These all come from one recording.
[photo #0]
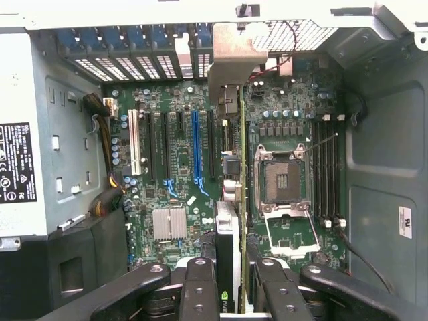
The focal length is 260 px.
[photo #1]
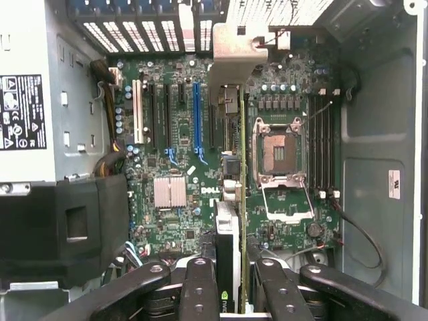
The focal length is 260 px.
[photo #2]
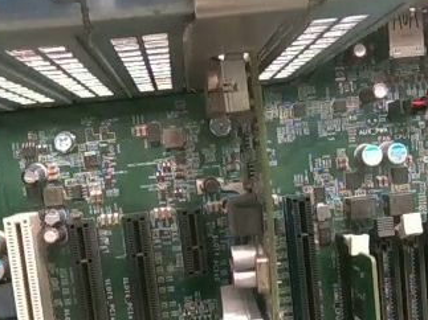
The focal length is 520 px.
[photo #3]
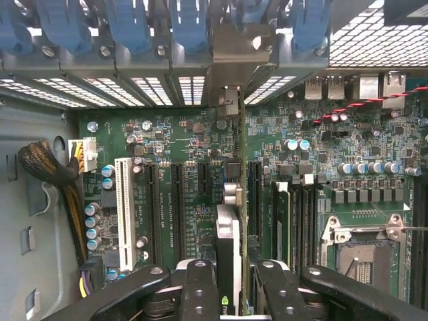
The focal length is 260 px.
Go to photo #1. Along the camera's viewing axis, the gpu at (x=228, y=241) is 126 millimeters out.
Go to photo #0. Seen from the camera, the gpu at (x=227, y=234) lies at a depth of 128 millimeters.
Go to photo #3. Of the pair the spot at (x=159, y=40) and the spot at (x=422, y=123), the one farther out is the spot at (x=422, y=123).
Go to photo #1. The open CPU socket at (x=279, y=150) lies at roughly 379 millimeters from the camera.
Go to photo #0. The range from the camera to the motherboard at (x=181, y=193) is 363 millimeters.
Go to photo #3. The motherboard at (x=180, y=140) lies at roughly 209 millimeters from the camera.
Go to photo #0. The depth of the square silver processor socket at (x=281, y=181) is 365 millimeters.
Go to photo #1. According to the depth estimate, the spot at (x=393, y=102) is 278 millimeters from the camera.
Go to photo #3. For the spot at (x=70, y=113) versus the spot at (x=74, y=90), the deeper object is the spot at (x=70, y=113).
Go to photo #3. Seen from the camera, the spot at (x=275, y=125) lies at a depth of 213 millimeters.
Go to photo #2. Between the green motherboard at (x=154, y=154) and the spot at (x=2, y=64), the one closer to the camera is the spot at (x=2, y=64).
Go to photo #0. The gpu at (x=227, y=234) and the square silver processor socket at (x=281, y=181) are 253 millimeters apart.
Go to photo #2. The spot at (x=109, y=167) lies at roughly 198 millimeters from the camera.
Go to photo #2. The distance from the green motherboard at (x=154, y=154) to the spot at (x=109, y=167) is 18 millimeters.
